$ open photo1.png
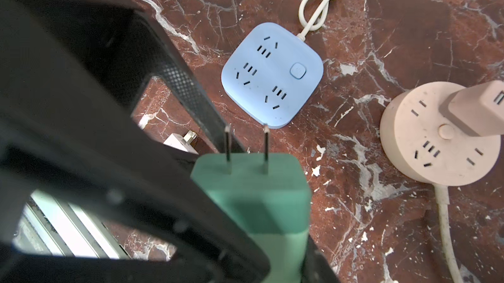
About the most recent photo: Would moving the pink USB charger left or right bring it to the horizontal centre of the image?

left

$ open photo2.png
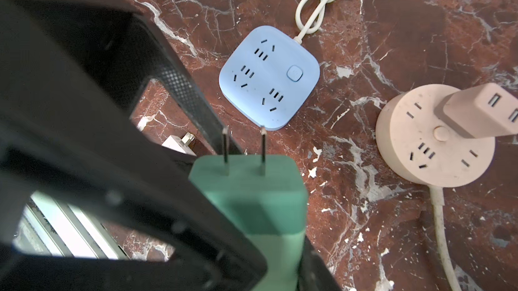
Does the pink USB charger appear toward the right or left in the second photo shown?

right

